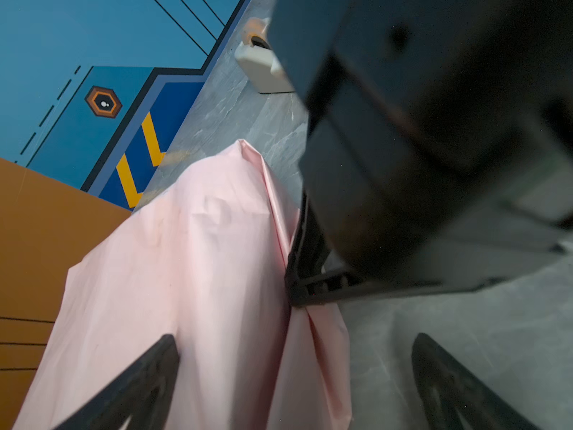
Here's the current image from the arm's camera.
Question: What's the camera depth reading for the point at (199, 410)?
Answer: It's about 0.090m away.

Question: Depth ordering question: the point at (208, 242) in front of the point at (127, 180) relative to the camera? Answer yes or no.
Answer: Yes.

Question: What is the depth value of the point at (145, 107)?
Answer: 0.442m or so.

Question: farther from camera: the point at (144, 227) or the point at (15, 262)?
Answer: The point at (15, 262) is more distant.

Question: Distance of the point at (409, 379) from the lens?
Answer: The camera is 0.111m from the point at (409, 379).

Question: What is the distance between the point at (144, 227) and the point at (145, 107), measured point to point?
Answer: It comes to 0.367m.

